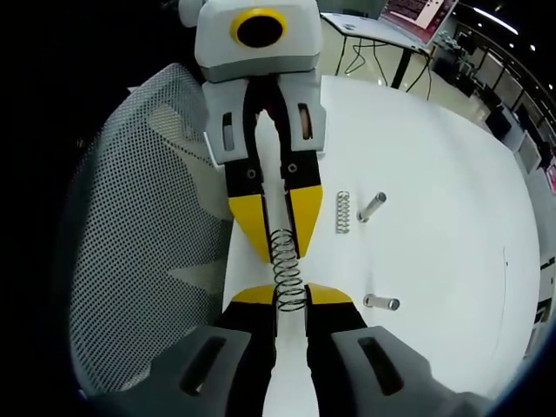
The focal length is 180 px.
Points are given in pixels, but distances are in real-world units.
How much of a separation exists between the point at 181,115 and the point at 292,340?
286 mm

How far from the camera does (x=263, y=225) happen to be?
0.114 meters

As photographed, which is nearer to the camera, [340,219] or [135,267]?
[135,267]

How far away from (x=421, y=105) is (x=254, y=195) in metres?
0.524

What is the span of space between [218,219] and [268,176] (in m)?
0.090

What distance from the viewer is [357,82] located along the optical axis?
363 mm

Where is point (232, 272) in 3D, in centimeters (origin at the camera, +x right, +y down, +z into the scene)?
(-6.1, 7.8, 20.1)

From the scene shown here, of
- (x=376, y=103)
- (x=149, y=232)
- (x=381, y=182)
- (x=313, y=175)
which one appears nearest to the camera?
(x=313, y=175)

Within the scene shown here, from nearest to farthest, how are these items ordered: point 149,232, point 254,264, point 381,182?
point 149,232
point 254,264
point 381,182

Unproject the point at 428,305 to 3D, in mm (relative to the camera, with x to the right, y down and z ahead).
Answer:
(195, 134, 164)

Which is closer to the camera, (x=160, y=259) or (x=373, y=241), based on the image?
(x=160, y=259)

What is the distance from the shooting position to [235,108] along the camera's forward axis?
4.11 inches

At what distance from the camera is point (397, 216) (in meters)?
0.220

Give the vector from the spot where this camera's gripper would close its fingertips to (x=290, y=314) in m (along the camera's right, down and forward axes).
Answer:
(0.003, 0.058, 0.052)

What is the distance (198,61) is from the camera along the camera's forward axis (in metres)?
0.073

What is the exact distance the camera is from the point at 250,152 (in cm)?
11.4

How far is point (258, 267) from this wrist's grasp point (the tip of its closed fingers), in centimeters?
8.5

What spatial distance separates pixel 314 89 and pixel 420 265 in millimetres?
241

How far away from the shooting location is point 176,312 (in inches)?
6.06

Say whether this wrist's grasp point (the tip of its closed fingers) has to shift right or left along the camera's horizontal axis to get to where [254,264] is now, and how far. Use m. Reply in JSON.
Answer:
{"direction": "left", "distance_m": 0.038}

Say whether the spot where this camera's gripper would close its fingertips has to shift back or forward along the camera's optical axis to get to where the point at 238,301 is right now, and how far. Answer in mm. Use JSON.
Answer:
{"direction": "back", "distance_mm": 41}

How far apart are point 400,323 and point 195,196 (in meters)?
0.302

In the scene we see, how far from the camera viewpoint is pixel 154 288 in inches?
5.46

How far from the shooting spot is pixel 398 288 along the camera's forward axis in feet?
0.591

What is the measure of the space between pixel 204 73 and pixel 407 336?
332 millimetres

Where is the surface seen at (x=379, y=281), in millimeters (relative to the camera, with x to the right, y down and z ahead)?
(113, 90, 187)

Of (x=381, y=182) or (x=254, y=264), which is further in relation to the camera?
(x=381, y=182)
